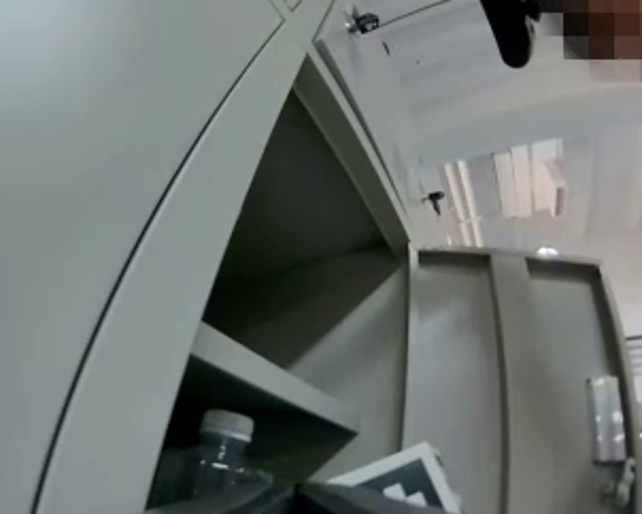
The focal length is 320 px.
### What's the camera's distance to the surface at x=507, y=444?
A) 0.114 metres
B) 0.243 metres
B

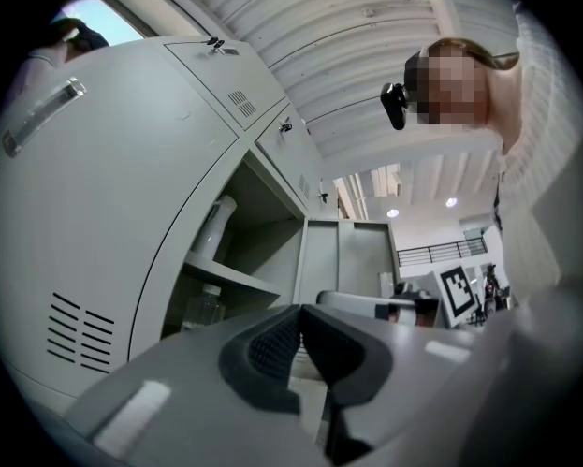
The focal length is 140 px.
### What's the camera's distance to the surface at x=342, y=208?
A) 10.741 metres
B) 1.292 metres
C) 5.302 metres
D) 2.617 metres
C

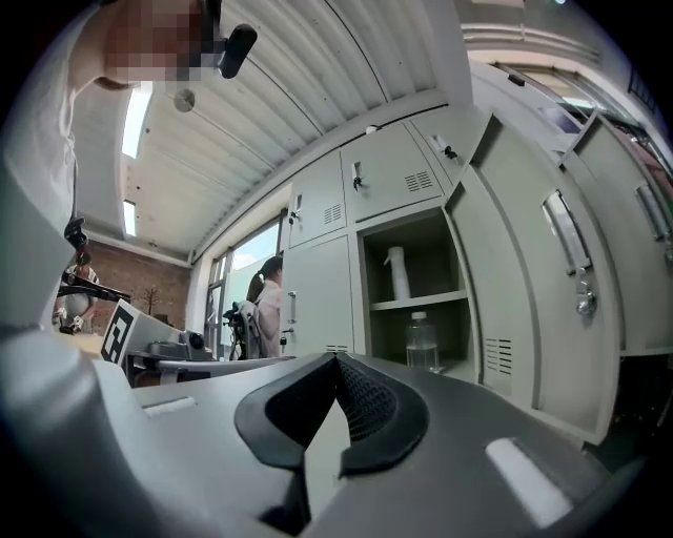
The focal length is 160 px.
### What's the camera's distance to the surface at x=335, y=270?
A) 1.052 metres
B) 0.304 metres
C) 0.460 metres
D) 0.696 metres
C

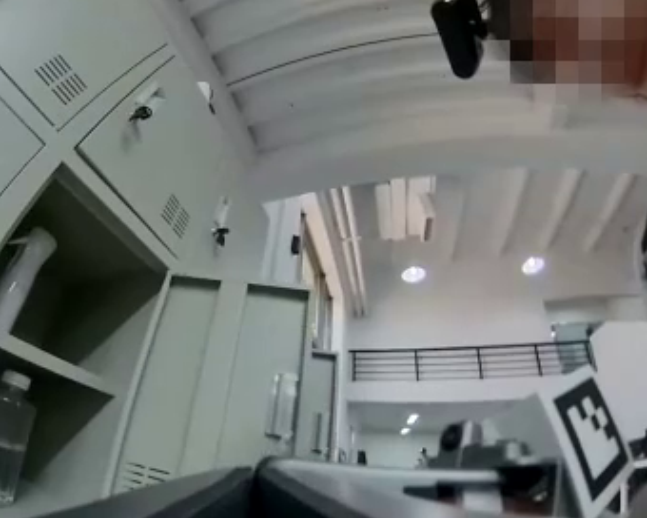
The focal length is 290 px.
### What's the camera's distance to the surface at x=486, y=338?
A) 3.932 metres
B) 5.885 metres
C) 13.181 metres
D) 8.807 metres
B

